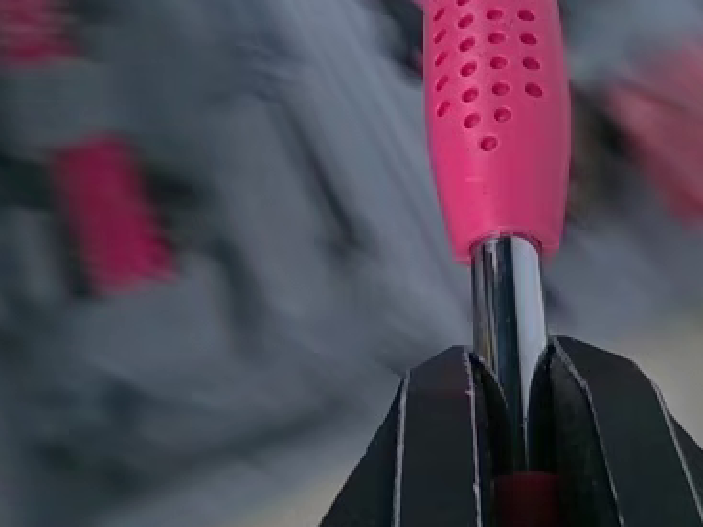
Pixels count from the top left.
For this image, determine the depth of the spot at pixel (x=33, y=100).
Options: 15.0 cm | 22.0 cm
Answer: 22.0 cm
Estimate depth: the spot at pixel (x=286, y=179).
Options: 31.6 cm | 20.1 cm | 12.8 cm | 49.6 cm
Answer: 20.1 cm
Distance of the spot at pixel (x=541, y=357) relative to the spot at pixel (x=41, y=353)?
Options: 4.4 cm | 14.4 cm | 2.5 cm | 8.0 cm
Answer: 14.4 cm
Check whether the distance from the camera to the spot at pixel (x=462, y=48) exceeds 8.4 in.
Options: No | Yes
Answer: No
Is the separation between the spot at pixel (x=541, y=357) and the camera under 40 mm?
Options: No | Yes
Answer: No
